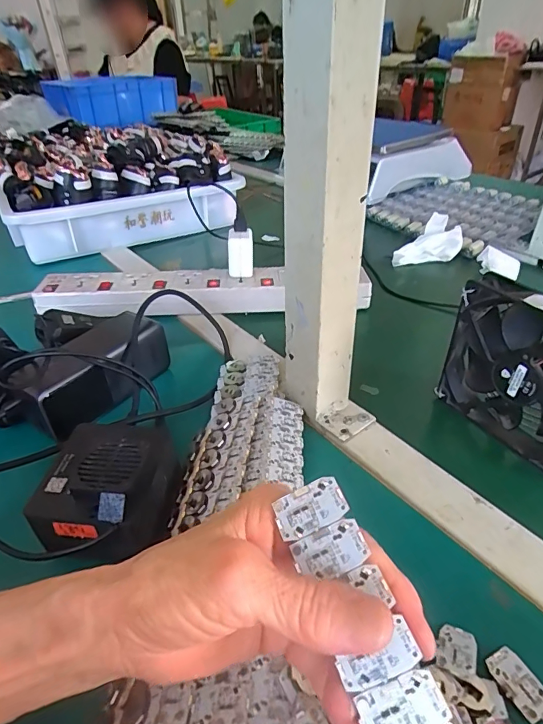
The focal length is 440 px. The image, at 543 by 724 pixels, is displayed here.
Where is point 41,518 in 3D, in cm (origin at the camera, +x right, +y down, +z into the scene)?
(-13.4, 9.1, 25.8)

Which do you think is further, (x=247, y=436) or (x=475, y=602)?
(x=247, y=436)

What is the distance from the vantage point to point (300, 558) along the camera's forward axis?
0.575 ft

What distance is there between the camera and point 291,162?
10.74 inches

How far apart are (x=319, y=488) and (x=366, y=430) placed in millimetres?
185

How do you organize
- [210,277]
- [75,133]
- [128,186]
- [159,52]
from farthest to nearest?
[159,52], [75,133], [128,186], [210,277]

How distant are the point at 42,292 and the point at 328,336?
36.1 cm

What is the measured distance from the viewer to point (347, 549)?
0.564ft

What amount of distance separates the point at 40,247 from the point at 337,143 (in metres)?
0.576

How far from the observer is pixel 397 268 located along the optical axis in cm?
63.0

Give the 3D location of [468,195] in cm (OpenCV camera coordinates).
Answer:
(35.6, -30.1, 80.0)

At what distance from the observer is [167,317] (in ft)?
1.719

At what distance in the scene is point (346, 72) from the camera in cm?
23.1

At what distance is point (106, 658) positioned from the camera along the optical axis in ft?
0.566

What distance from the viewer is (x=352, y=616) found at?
149 millimetres

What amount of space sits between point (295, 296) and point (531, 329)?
0.173m

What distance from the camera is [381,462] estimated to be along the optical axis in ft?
1.095

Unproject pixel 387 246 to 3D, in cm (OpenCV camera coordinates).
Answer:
(18.9, -18.8, 72.0)

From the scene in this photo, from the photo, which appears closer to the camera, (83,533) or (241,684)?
(241,684)

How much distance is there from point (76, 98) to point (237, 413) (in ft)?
5.797

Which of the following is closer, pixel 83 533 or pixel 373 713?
pixel 373 713

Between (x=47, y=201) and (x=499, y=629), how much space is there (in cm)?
69.5

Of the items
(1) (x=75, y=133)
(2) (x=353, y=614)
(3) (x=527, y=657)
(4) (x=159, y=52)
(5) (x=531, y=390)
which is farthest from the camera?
(4) (x=159, y=52)
